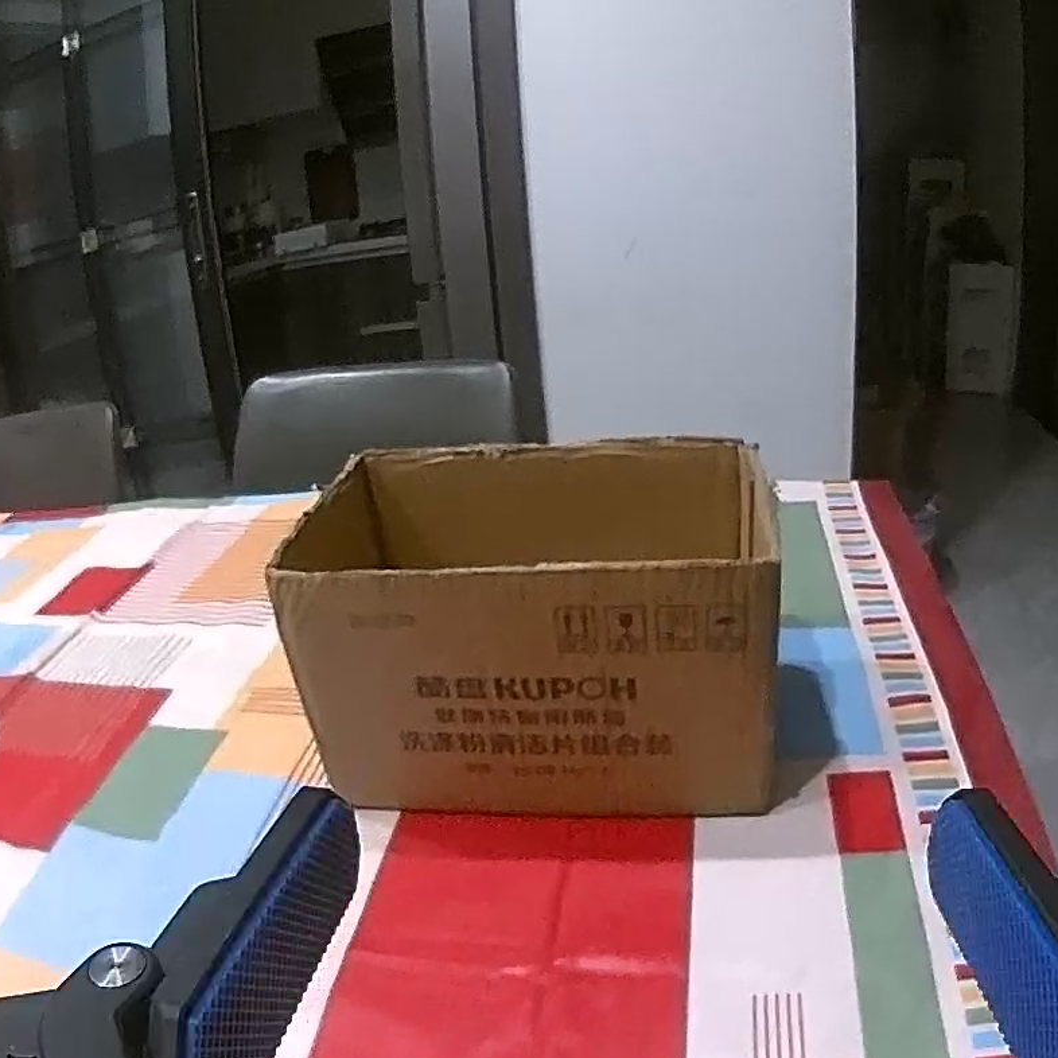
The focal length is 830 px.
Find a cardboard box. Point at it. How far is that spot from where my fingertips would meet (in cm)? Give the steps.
Where the fingertips would meet: pixel (650, 789), depth ~ 12.9 cm
Cardboard box: pixel (500, 627), depth ~ 35.8 cm
Ahead = object depth - fingertip depth = 35.8 - 12.9 = 22.9 cm
Right of the fingertips ~ -6.4 cm
Down from the fingertips ~ -0.7 cm
Straight-line distance = sqrt(ahead**2 + right**2 + down**2) = sqrt(22.9**2 + (-6.4)**2 + (-0.7)**2) = 23.8 cm
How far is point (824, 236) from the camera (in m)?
1.402
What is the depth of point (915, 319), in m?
3.523
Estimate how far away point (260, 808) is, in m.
0.426
